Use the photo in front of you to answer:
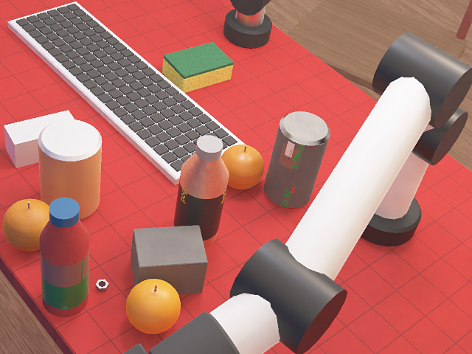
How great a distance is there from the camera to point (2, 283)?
1877 millimetres

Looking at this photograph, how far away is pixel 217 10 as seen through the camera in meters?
1.339

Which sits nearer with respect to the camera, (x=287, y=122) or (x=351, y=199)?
(x=351, y=199)

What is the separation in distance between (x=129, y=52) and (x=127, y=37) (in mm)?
69

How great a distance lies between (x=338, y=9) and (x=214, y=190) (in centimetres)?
147.6

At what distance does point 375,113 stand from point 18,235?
424 mm

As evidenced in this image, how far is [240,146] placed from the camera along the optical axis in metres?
0.995

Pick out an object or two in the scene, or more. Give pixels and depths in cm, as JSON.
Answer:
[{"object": "keyboard", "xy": [121, 85], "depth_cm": 111.3}, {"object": "bottle", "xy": [64, 259], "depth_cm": 75.8}]

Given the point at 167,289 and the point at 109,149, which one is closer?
the point at 167,289

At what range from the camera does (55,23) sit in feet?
3.944

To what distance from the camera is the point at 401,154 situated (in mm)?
740

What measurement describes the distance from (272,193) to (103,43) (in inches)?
15.76

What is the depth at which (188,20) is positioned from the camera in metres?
1.301

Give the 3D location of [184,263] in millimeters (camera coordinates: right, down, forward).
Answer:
(-58, 97, 833)

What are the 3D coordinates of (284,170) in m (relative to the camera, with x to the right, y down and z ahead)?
(0.062, -0.008, 0.956)

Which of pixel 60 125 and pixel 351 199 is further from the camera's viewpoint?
pixel 60 125

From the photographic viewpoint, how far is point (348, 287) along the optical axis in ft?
3.018

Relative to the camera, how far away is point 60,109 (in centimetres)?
107.8
